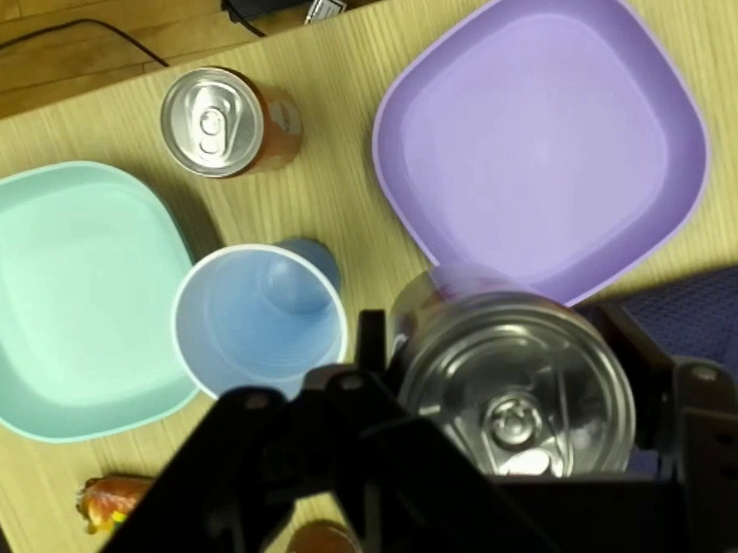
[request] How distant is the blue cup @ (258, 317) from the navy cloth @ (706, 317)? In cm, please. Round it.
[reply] My estimate is 28 centimeters.
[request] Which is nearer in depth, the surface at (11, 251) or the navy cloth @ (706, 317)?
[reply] The navy cloth @ (706, 317) is the nearer one.
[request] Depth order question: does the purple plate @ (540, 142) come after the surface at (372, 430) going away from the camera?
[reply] yes
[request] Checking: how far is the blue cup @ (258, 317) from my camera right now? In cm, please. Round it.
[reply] That's 38 centimeters.
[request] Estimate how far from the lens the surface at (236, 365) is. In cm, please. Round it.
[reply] Its depth is about 34 centimeters.
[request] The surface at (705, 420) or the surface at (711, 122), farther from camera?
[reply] I'd go with the surface at (711, 122).
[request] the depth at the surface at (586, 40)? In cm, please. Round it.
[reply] That's 38 centimeters.
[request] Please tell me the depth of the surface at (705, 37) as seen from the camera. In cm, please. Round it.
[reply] I'd estimate 37 centimeters.
